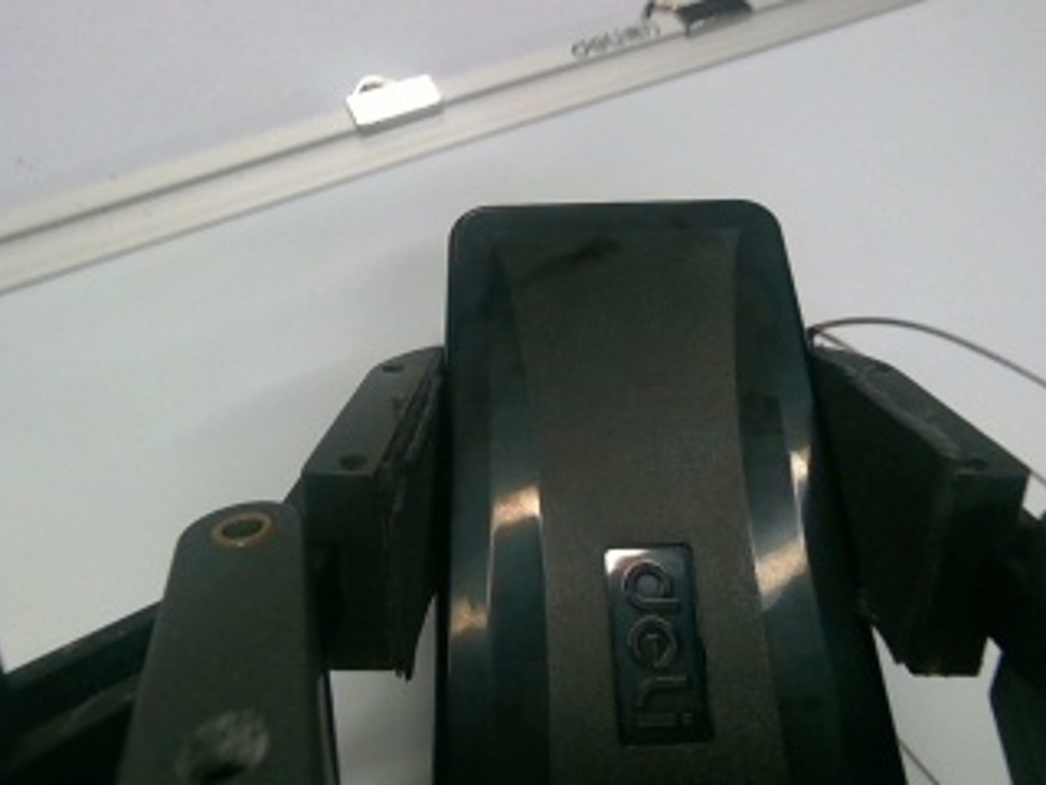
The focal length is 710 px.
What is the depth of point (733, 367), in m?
0.084
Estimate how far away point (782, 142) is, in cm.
15.7
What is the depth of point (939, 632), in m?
0.069
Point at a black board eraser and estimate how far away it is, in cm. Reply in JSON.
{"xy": [619, 364], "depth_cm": 8.4}
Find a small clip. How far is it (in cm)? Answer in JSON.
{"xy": [390, 99], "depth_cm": 14.4}
